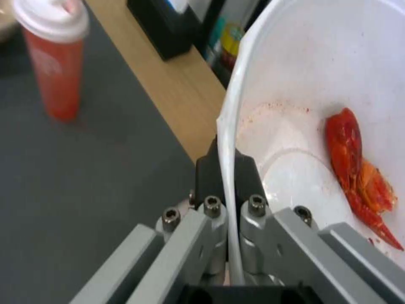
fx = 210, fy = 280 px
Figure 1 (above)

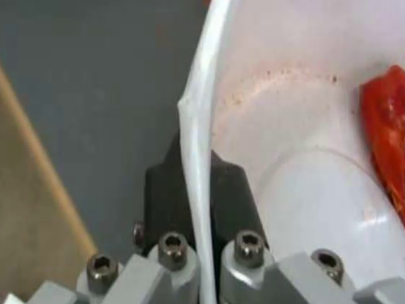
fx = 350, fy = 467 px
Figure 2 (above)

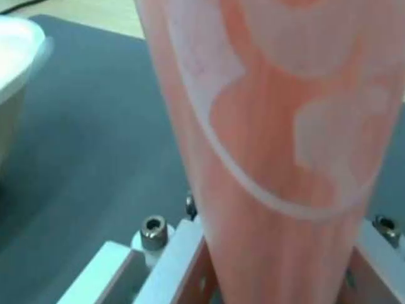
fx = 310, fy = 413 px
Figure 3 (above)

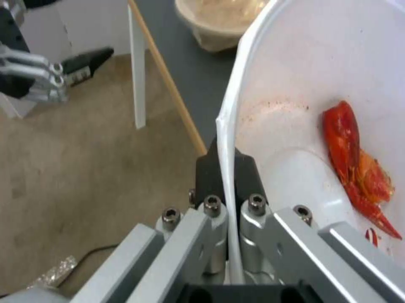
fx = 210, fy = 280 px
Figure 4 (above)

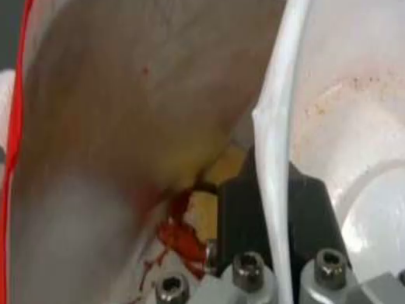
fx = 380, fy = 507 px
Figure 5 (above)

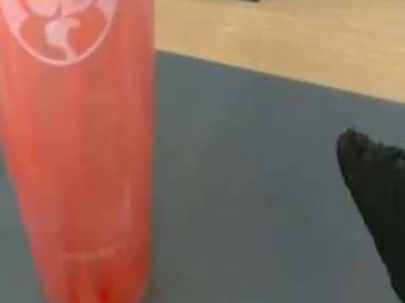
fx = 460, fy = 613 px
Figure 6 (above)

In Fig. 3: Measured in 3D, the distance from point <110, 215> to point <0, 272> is 54 mm.
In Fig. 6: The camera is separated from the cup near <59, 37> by 129 mm.
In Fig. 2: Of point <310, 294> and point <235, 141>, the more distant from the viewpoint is point <235, 141>.
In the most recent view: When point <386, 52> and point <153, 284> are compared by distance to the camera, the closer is point <153, 284>.
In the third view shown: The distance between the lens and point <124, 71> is 285 mm.
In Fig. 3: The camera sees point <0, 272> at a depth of 156 mm.
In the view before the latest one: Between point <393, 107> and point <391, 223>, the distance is 47 mm.
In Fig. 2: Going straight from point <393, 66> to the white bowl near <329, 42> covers 41 mm.
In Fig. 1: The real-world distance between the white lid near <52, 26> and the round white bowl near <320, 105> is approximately 344 mm.
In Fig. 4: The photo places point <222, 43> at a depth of 364 mm.
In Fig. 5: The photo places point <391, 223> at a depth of 172 mm.
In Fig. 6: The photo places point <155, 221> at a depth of 240 mm.
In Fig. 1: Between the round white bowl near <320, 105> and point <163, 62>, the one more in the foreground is the round white bowl near <320, 105>.
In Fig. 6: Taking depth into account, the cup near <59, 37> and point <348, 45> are 299 mm apart.
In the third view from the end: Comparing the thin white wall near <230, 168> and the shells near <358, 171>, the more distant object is the shells.
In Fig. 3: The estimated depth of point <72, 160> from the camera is 206 mm.
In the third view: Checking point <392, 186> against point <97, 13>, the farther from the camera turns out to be point <97, 13>.
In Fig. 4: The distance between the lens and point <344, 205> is 191 mm.
